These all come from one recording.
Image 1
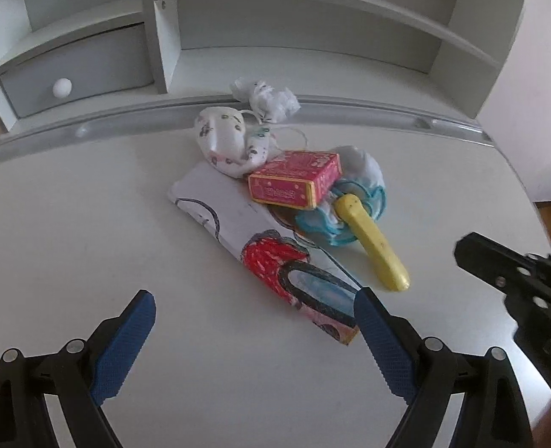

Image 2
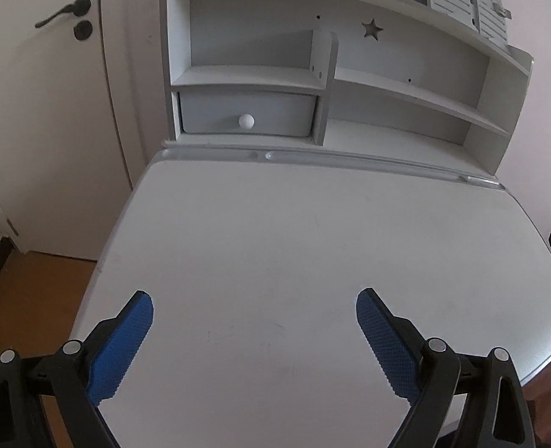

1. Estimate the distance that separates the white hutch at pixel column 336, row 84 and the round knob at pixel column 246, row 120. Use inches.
approximately 6.4in
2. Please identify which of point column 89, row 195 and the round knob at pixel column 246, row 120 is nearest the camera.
the round knob at pixel column 246, row 120
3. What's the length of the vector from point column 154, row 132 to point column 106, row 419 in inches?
approximately 24.3in
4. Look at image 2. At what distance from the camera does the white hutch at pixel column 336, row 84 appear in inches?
approximately 14.5in
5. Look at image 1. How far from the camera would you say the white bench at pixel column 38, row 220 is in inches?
approximately 6.0in
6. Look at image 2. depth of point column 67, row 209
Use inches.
approximately 28.4in
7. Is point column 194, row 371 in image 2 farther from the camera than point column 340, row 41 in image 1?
no
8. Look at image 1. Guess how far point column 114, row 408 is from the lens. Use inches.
approximately 4.0in
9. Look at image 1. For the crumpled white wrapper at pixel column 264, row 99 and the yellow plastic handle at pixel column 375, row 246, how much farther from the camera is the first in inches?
approximately 2.5in
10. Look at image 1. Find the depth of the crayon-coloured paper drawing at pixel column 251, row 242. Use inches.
approximately 6.0in
